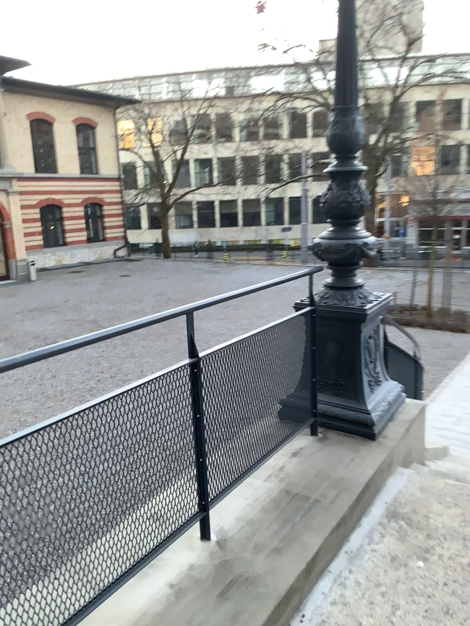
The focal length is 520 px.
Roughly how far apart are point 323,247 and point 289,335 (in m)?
0.63

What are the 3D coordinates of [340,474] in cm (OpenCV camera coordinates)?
(54, 86, 264)

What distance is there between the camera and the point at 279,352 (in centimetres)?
267

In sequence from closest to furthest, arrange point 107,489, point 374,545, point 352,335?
point 107,489 < point 374,545 < point 352,335

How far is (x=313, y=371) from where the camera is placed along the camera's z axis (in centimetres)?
303

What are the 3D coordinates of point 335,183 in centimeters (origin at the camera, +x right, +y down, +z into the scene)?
(59, -71, 298)

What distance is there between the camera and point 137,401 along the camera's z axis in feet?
5.94

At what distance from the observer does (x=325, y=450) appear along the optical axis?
2.90 m

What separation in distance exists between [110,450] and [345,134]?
2.19 meters

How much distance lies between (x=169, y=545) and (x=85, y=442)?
2.56 ft

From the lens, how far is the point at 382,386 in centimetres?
337

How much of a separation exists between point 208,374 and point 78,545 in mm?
806

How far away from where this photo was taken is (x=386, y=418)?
3.17 metres

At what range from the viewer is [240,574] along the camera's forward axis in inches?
78.2

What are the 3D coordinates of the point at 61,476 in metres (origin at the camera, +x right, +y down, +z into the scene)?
(-0.52, 0.51, 1.55)

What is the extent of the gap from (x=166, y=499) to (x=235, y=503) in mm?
518

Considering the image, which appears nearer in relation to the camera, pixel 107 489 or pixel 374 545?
pixel 107 489

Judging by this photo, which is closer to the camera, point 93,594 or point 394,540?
point 93,594

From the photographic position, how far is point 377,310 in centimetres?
336

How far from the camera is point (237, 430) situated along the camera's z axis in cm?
239

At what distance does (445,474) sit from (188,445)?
1680 millimetres

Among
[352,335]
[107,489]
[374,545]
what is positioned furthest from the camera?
[352,335]
